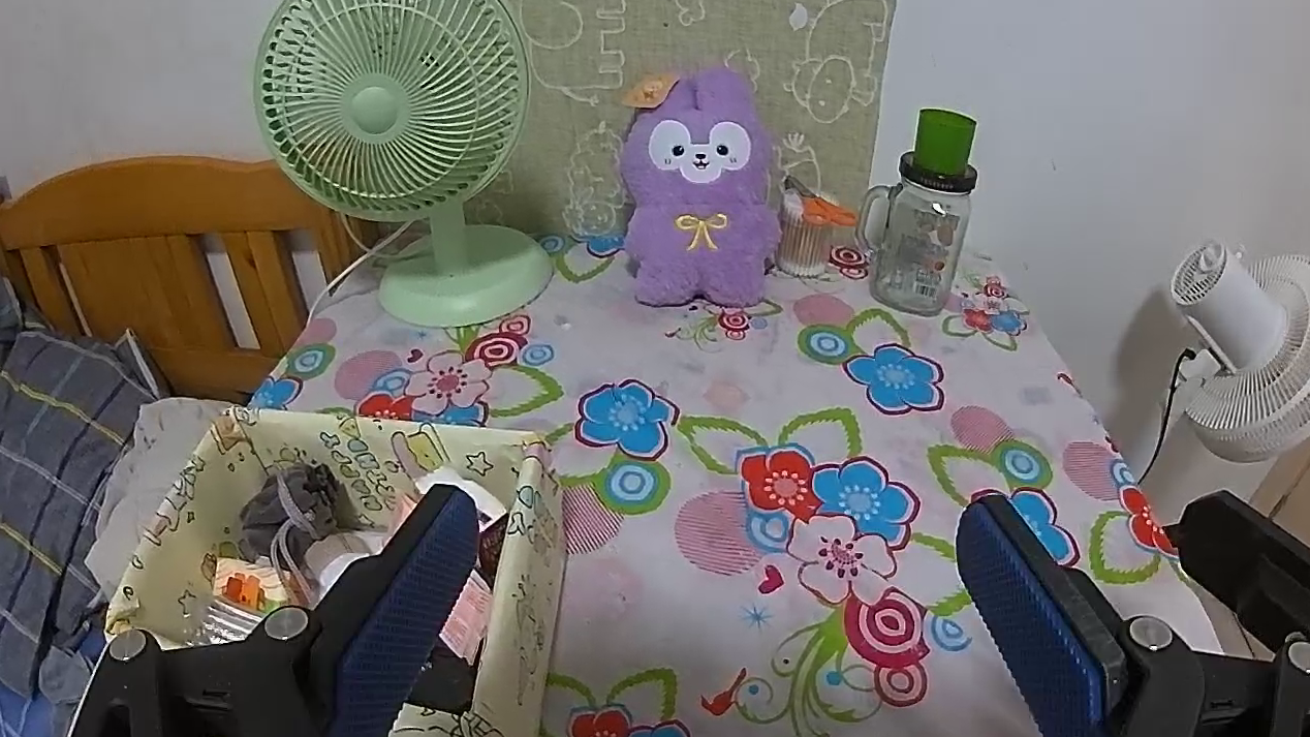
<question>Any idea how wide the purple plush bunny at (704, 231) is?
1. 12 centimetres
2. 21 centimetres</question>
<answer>1</answer>
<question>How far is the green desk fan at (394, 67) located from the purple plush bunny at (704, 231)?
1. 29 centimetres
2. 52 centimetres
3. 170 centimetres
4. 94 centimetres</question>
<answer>1</answer>
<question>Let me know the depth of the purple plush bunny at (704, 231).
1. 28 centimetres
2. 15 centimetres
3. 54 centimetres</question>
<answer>3</answer>
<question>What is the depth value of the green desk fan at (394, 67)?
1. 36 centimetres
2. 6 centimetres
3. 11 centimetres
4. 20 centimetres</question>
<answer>1</answer>
